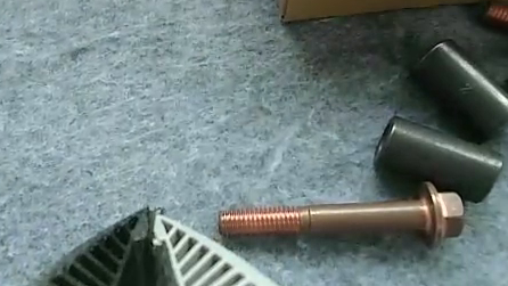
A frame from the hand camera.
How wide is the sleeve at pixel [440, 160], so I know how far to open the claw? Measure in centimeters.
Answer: Best guess: 1.7 centimeters.
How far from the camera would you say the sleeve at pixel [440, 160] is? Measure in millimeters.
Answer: 161 millimeters or so.
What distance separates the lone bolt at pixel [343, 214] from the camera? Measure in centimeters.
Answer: It's about 16.3 centimeters away.
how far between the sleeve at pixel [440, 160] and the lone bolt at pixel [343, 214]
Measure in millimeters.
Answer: Around 34 millimeters, point to point.
